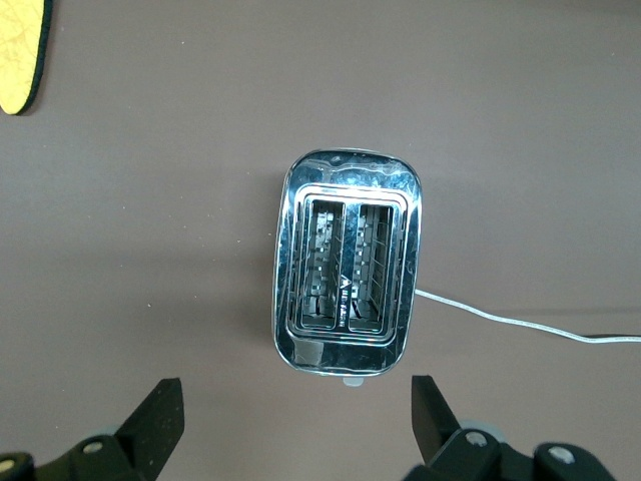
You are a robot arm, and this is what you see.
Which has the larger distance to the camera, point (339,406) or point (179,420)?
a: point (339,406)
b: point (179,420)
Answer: a
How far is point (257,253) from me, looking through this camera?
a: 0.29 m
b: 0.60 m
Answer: b
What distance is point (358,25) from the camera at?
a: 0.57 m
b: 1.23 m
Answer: a
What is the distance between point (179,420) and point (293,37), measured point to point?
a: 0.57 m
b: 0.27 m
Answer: a
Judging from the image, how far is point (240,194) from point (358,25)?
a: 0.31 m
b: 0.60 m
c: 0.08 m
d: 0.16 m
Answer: a
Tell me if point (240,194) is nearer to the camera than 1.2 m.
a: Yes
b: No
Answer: a
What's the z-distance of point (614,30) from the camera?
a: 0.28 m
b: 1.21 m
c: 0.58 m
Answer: c
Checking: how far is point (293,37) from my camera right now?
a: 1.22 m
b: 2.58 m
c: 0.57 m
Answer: c
